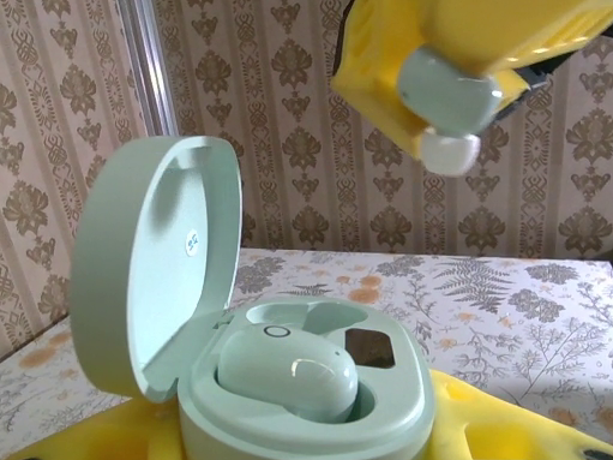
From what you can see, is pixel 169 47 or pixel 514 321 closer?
pixel 514 321

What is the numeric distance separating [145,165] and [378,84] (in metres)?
0.054

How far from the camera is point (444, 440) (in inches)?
2.69

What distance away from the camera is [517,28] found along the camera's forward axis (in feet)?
0.281

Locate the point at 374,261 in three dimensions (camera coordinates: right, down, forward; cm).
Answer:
(10.3, 4.7, 70.5)

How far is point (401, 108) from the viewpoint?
4.04 inches

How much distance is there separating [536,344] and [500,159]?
29.7 centimetres

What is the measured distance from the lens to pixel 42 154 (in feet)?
2.071

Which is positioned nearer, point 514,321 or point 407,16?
point 407,16

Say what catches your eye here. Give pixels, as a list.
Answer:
- open mint-green charging case [310,435]

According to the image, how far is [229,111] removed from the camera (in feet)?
2.605

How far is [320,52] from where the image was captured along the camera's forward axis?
70.7 centimetres

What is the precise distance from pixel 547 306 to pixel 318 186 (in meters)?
0.393

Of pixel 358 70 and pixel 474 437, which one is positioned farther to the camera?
pixel 358 70

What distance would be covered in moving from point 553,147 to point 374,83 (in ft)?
2.094

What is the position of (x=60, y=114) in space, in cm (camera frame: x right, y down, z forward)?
(-35.0, -16.4, 65.7)

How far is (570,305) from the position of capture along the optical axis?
21.11 inches

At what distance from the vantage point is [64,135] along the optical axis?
0.664m
